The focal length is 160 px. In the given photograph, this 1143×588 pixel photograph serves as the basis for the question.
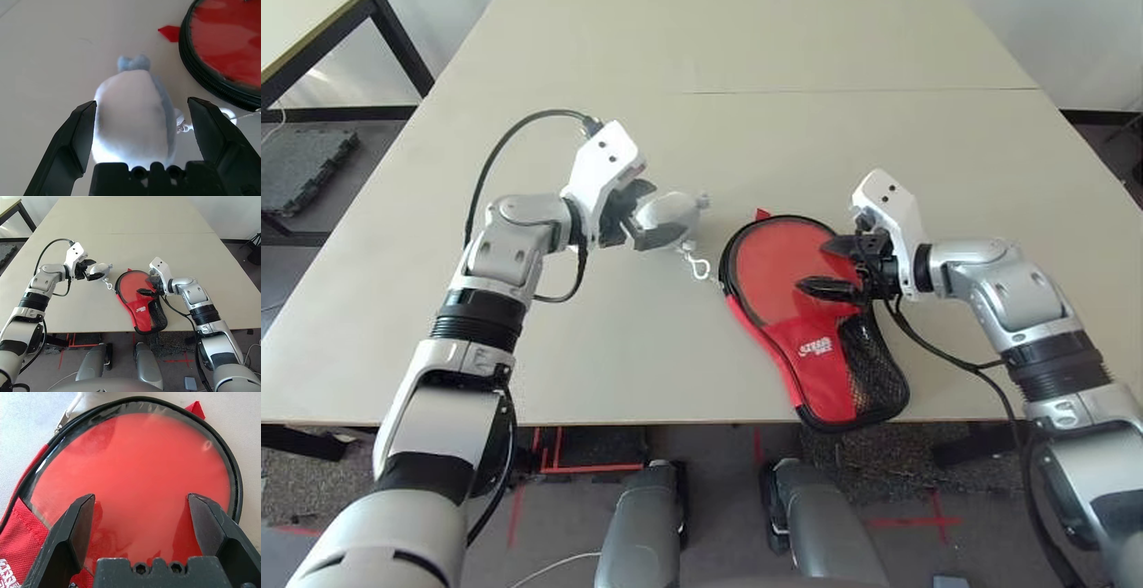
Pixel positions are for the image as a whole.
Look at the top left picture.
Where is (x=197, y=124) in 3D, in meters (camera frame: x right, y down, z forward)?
(0.044, 0.017, 0.104)

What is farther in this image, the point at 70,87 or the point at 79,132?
the point at 70,87

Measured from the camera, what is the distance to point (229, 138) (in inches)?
2.94

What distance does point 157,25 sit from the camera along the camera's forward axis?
0.240 meters

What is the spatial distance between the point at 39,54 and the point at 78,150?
22.1 centimetres

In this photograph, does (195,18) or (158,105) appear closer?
(158,105)

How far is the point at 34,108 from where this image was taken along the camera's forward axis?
204 mm

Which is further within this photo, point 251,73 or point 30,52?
point 30,52

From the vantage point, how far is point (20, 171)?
6.69 inches

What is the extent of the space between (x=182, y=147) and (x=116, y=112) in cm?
8.1

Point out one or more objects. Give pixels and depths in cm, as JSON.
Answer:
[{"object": "small grey-white plush toy", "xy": [133, 118], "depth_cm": 12.1}]

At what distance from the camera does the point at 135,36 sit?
236 mm

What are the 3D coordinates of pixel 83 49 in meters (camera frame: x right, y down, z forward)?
(-0.071, -0.074, 0.239)

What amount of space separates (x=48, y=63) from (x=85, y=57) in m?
0.058

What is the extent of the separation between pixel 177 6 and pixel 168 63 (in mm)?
113

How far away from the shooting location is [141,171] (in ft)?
0.203

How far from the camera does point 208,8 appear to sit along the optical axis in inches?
8.73

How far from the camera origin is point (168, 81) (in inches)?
7.72
